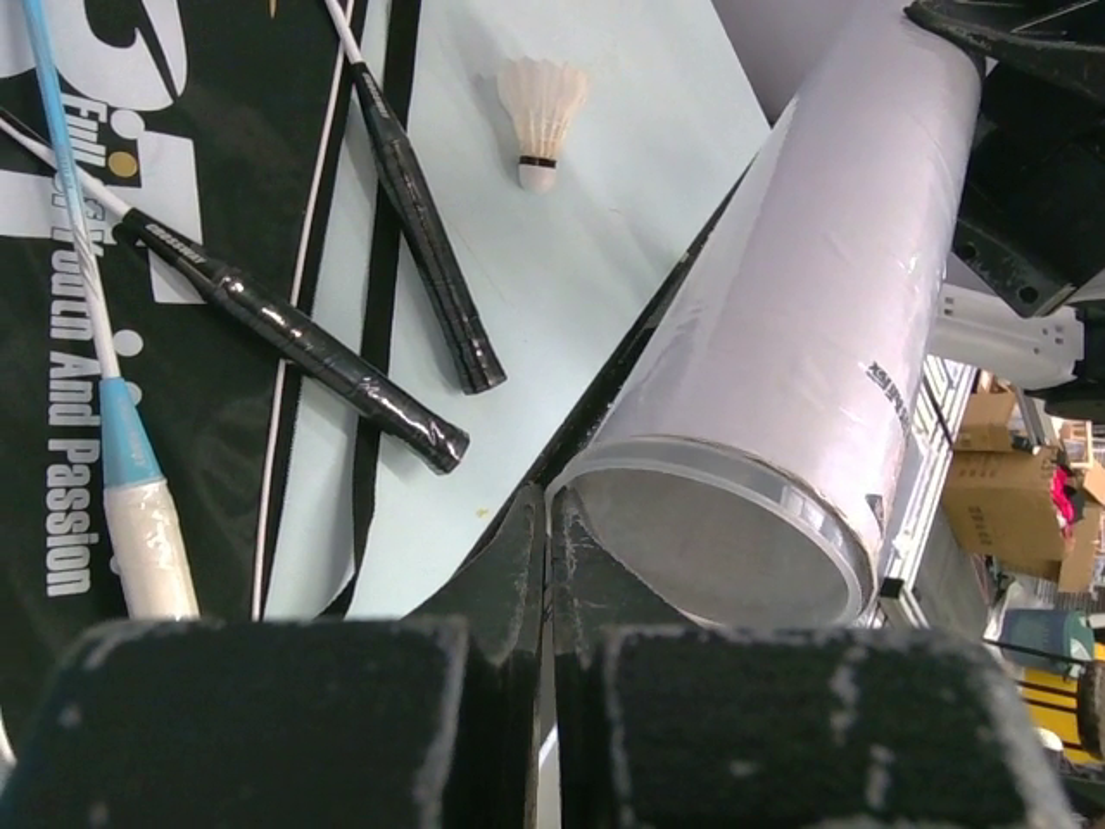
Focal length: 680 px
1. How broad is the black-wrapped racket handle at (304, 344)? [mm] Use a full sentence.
The physical width of the black-wrapped racket handle at (304, 344) comes out to 23 mm.
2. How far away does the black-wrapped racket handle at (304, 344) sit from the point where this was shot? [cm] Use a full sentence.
The camera is separated from the black-wrapped racket handle at (304, 344) by 35.1 cm.
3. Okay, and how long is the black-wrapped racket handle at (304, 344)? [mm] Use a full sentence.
The maximum extent of the black-wrapped racket handle at (304, 344) is roughly 206 mm.
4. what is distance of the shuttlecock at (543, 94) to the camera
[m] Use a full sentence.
The distance between the lens and the shuttlecock at (543, 94) is 0.455 m.
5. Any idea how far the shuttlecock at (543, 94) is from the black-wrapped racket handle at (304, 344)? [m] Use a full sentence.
Measured in 3D, the distance from the shuttlecock at (543, 94) to the black-wrapped racket handle at (304, 344) is 0.242 m.
